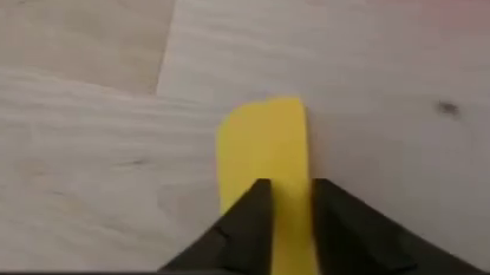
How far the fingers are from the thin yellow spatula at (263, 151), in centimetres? Approximately 1.4 cm.
